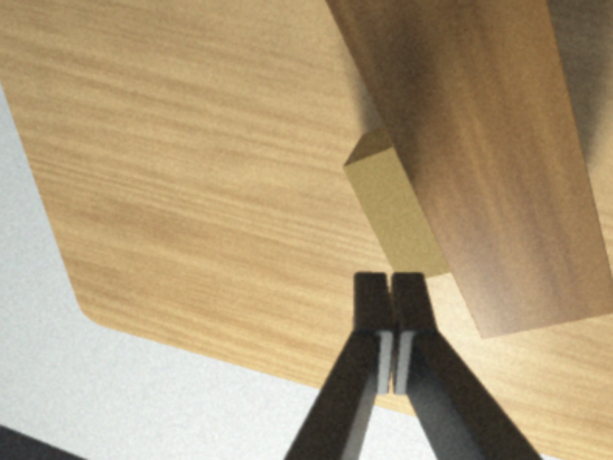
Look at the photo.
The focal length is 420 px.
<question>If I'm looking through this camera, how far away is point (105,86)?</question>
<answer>20.2 cm</answer>
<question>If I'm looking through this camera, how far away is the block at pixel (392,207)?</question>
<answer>14.8 cm</answer>
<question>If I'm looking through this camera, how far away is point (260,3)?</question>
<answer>16.4 cm</answer>
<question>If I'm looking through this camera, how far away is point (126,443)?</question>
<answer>39.8 cm</answer>
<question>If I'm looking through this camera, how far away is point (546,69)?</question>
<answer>8.9 cm</answer>
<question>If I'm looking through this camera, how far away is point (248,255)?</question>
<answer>22.7 cm</answer>
